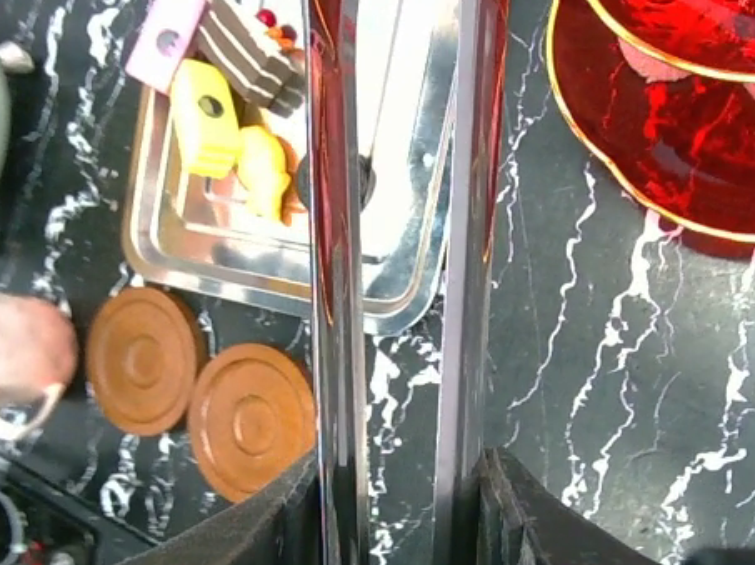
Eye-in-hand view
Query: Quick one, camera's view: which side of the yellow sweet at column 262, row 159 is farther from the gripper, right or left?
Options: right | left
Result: left
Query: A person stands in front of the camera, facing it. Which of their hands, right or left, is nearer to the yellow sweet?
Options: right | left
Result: right
